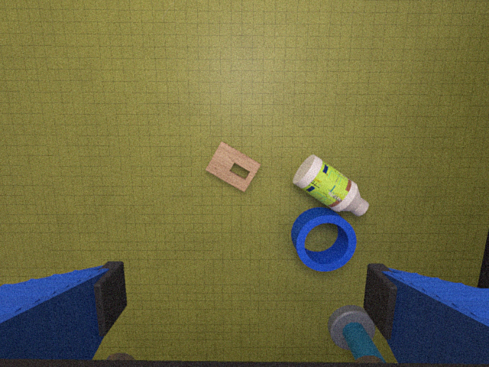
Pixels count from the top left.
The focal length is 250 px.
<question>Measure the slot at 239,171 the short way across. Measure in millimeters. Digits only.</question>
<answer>17</answer>
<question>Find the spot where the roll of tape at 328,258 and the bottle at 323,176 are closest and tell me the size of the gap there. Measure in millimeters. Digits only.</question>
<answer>5</answer>
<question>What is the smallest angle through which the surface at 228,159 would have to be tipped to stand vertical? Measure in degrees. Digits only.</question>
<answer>90</answer>
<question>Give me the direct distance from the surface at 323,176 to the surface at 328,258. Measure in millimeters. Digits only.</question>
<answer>160</answer>
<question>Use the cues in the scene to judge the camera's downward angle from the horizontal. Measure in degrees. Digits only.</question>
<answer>79</answer>
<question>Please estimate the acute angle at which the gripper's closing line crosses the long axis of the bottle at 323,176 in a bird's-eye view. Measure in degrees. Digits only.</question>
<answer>33</answer>
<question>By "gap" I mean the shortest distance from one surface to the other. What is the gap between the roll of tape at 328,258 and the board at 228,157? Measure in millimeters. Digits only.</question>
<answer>112</answer>
